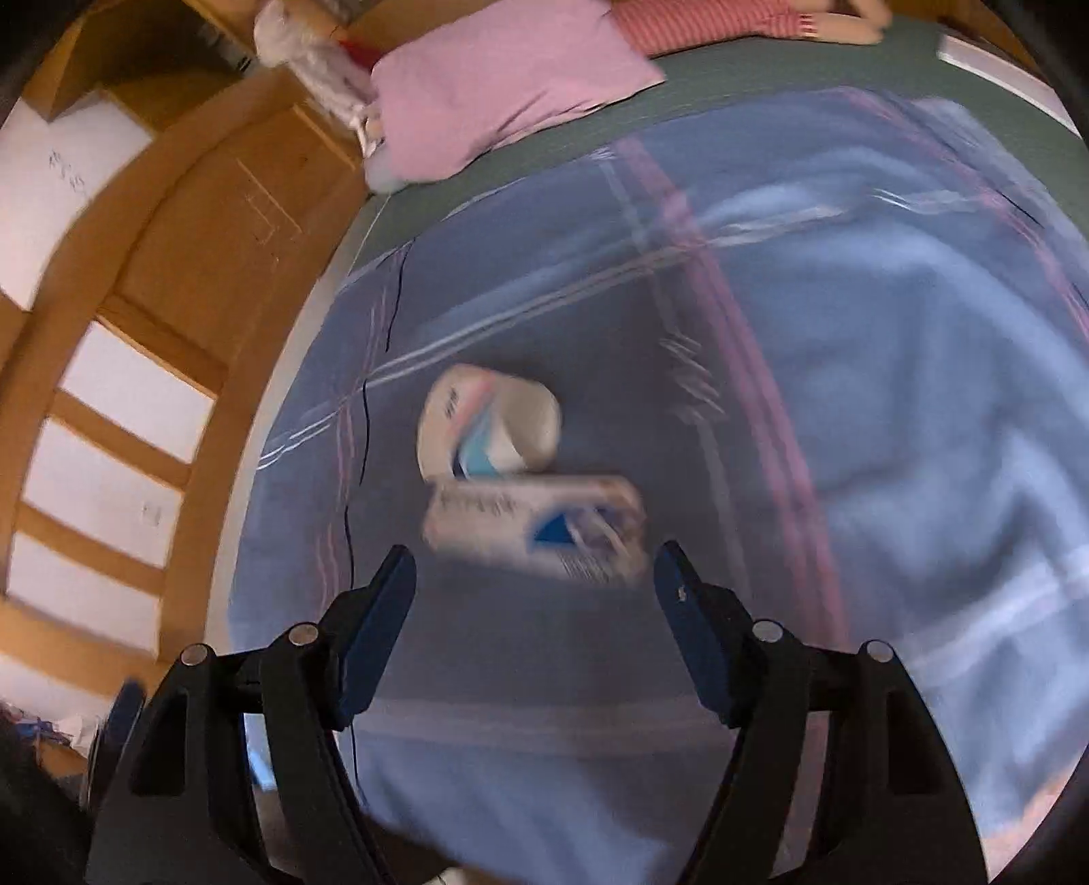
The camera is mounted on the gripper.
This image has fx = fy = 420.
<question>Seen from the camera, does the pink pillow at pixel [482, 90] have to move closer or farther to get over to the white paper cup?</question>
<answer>closer</answer>
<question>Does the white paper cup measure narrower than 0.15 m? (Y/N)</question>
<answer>Y</answer>
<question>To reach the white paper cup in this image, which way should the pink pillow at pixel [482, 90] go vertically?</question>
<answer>down</answer>
